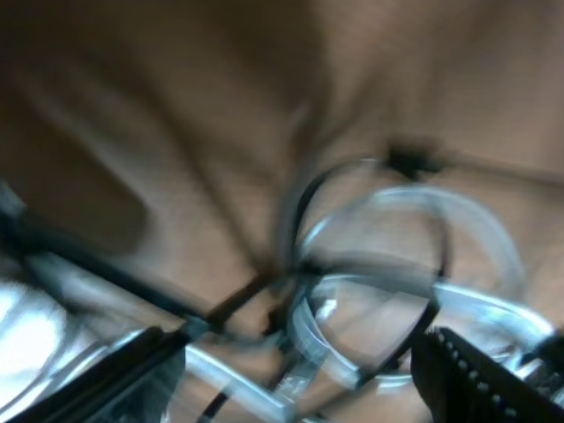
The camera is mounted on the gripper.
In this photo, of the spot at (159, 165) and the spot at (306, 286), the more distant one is the spot at (306, 286).
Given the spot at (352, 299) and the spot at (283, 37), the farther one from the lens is the spot at (352, 299).
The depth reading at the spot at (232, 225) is 5.0 in.
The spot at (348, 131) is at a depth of 5.6 in.
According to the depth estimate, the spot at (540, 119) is 9.6 in from the camera.
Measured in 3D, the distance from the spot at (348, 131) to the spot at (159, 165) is 2.8 in.
